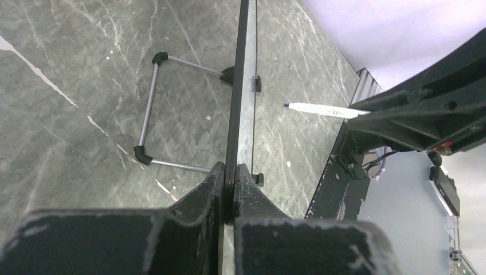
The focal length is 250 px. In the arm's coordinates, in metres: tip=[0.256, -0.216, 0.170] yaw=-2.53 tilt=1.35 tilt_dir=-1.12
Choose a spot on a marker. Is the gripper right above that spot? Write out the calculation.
Marker: at (338, 112)
Spot straight below the gripper: (154, 203)
Offset right in the picture: about 0.116 m
Offset up in the picture: about 0.075 m
Picture right, in the arm's axes = (cos(yaw), sin(yaw)) = (cos(-2.53), sin(-2.53)) = (-0.819, -0.574)
Picture up, in the arm's axes = (-sin(yaw), cos(yaw)) = (0.574, -0.819)
Move = offset right * picture right + offset up * picture up = 0.116 * (-0.819, -0.574) + 0.075 * (0.574, -0.819) = (-0.052, -0.128) m
Target = tip + move = (0.256, -0.216) + (-0.052, -0.128) = (0.204, -0.344) m
Length of the move = sqrt((-0.052)^2 + (-0.128)^2) = 0.138 m
Lined up (within 0.02 m)? 0.138 >= 0.02, so no
